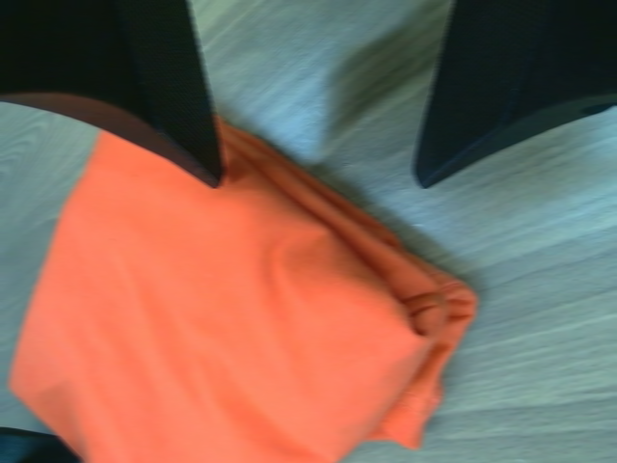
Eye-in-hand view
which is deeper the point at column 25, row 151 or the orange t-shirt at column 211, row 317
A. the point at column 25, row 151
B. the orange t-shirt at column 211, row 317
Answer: A
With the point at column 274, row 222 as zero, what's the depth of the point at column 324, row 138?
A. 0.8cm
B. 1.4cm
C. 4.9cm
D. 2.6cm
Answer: D
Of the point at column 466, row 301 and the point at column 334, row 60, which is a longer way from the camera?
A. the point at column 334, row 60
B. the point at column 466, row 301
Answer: A
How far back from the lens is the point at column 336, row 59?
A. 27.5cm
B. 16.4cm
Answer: B
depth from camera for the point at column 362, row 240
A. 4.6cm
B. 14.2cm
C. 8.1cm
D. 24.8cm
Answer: B
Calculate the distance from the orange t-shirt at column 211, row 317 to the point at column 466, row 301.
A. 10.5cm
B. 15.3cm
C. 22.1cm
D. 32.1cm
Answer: A
